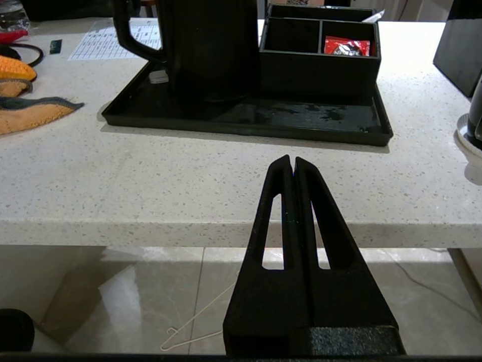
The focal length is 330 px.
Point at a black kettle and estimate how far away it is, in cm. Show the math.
Location: (207, 56)
Endpoints: (129, 51), (258, 51)
Apparent size = 258 − 129 = 129 px
Physical size ≈ 17.3 cm
Depth = focal length × physical size / apparent size = 330 × 17.3 / 129 = 44.3 cm
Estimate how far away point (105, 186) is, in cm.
34.4
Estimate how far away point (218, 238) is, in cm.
32.0
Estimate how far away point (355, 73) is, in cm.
44.6
